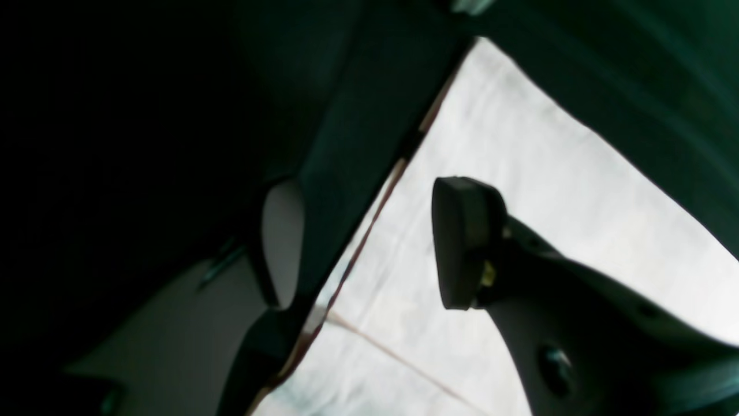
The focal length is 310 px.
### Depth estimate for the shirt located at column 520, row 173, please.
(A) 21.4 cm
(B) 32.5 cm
A

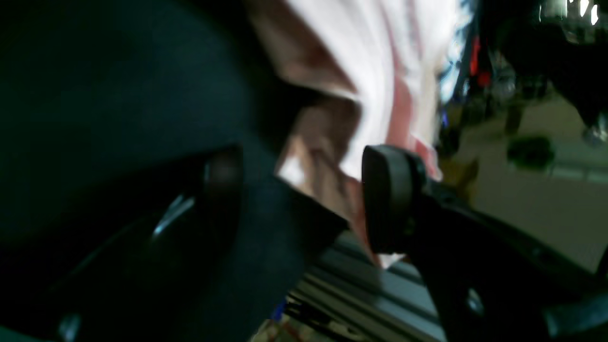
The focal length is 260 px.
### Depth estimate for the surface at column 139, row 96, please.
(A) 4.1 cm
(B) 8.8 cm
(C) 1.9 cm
B

